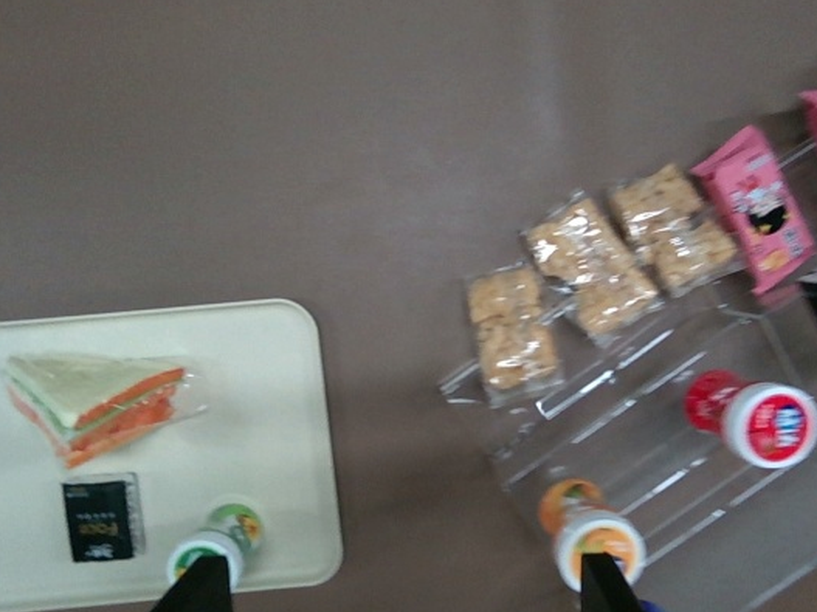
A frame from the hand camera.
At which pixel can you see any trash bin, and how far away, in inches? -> trash bin not found
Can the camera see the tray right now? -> yes
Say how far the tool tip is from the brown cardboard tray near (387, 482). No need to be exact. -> no brown cardboard tray in this image
